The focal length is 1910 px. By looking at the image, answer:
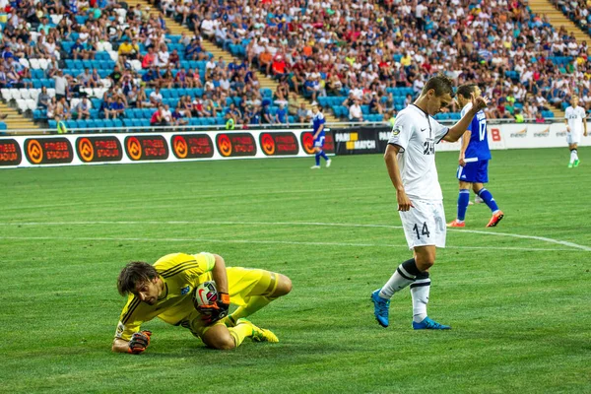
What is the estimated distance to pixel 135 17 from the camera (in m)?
79.3

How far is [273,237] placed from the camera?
28.4 m

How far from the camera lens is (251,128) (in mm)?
76973

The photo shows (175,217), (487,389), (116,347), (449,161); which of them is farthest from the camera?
(449,161)

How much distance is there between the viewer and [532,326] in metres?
15.7

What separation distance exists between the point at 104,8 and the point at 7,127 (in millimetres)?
12997

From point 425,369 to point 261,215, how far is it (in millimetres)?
22103

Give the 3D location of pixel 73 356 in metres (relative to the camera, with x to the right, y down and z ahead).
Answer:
(-1.66, 1.19, 14.21)

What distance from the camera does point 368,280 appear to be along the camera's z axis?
21.0 m

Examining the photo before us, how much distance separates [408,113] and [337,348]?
274 centimetres

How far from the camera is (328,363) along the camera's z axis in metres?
13.4

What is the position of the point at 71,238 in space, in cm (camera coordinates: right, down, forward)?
(-342, 64, 2905)

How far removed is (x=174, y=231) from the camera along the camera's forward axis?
99.2 feet

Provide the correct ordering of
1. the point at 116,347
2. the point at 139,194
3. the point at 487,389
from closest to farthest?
1. the point at 487,389
2. the point at 116,347
3. the point at 139,194

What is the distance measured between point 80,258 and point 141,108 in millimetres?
47452

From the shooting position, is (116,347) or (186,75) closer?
(116,347)

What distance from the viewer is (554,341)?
571 inches

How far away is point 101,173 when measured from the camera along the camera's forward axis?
5783cm

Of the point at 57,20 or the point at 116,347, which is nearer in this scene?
the point at 116,347

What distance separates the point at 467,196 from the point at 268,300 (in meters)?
16.2

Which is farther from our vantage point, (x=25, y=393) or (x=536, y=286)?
(x=536, y=286)

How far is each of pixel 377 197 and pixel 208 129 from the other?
34.3 metres

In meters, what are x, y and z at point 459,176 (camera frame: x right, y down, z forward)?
(2.75, -0.34, 32.00)
